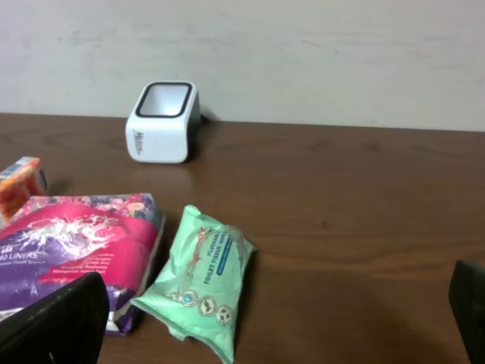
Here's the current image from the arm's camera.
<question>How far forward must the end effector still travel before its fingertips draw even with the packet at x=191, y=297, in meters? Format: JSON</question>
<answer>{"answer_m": 0.112}</answer>
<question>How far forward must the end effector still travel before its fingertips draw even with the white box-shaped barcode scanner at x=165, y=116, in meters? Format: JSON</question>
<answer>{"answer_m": 0.383}</answer>
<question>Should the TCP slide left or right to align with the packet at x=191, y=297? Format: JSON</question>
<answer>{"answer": "left"}</answer>
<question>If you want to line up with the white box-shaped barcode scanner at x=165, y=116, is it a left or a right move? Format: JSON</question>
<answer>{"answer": "left"}</answer>
